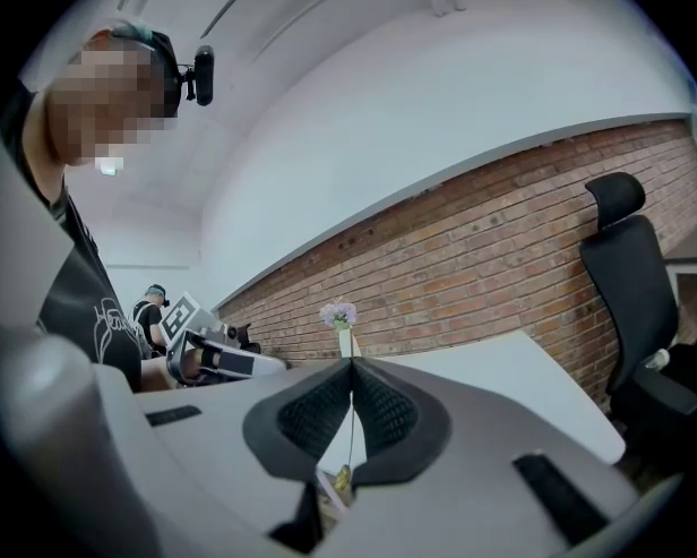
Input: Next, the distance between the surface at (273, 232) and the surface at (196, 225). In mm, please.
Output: Approx. 2585 mm
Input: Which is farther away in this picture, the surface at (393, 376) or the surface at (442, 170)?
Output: The surface at (442, 170)
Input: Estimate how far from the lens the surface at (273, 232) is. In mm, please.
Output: Approx. 1103 mm
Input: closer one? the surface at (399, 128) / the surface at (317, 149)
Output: The surface at (399, 128)
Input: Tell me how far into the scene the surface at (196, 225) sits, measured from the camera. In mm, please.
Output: Approx. 2365 mm
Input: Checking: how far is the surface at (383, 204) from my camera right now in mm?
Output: Approx. 717 mm
